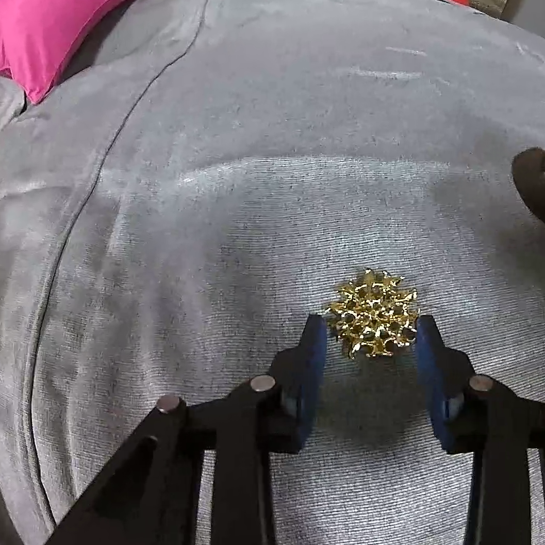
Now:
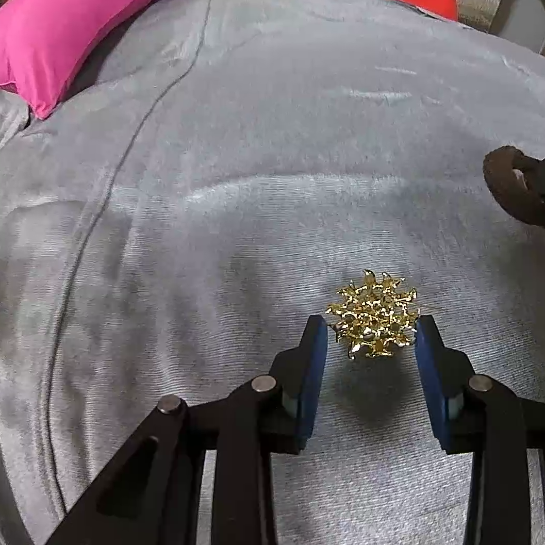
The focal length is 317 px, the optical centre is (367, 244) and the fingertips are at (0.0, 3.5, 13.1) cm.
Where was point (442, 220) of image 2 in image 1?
[456, 211]
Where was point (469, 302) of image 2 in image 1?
[485, 302]
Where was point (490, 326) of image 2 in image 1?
[507, 330]
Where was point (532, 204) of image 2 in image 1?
out of view
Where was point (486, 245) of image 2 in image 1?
[502, 239]
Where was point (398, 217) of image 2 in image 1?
[407, 206]
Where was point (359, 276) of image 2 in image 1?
[361, 272]
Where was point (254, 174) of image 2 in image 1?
[250, 156]
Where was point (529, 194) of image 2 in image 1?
out of view
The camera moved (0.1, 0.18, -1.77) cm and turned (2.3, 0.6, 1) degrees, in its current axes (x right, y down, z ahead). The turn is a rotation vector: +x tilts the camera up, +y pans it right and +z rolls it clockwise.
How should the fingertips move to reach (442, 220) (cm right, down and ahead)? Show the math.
Match in image 1: (456, 211)
Lens distortion: small
Without the rotation = (456, 211) rotated by (-2.3, -0.6, -1) degrees = (452, 222)
Shift in x = 452 − 442 = 10 px
Pixels from centre = 452 − 367 = 85 px
Depth = (focal length × move right − pixels from centre × move ahead) / shift = (317 × 0.1 − 85 × (-1.77)) / 10 = (31.7 − (-150.45)) / 10 = 182.15 / 10 = 18.2 cm
Right of the camera = (x − centre x) × depth / focal length = (442 − 367) × 18.2 / 317 = 4.3 cm
Down from the camera = (y − centre y) × depth / focal length = (220 − 244) × 18.2 / 317 = -1.4 cm
Offset = (right, down, depth) − fingertips = (4.3, -1.4, 18.2) − (0.0, 3.5, 13.1) = (4.3, -4.9, 5.1) cm
If I closed now, would that point be between the fingertips? no
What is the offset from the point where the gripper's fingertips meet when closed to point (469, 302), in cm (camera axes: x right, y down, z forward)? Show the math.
Match in image 1: (485, 302)
Lens distortion: too large to triangulate
Depth ≈ 15.5 cm
Right of the camera ≈ 5.3 cm
Down from the camera ≈ 3.0 cm
Offset = (right, down, depth) − fingertips = (5.3, 3.0, 15.5) − (0.0, 3.5, 13.1) = (5.3, -0.5, 2.4) cm
If I closed now, would that point be between the fingertips? no
